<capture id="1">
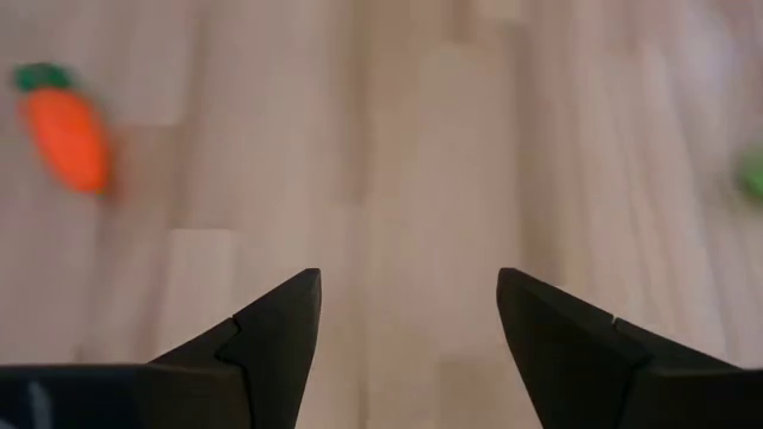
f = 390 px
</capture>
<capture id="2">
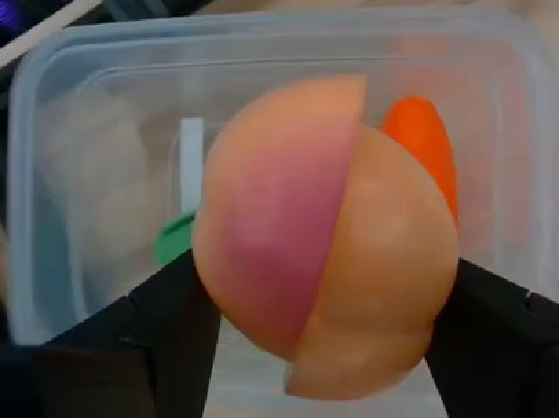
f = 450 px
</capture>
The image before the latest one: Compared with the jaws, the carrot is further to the left in the image.
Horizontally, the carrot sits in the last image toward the right.
